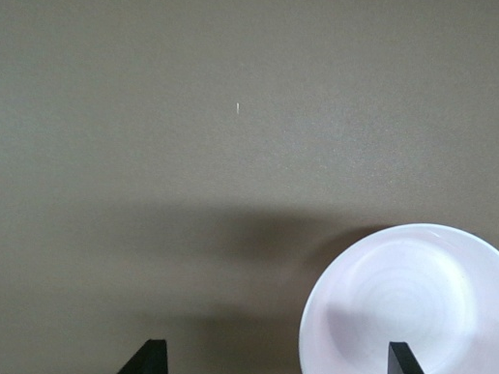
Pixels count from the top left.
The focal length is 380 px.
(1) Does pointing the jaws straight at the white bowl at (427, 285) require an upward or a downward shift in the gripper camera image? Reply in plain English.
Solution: The gripper, to aim squarely at the white bowl, must move in the image up.
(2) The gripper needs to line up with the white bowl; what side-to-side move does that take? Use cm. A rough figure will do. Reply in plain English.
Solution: The left-right offset of the white bowl with respect to the end effector is 8 centimetres right.
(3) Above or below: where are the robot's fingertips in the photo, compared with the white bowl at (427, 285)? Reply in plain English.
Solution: The robot's fingertips appear below the white bowl at (427, 285) in the photo.
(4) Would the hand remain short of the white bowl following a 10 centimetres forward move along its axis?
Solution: no
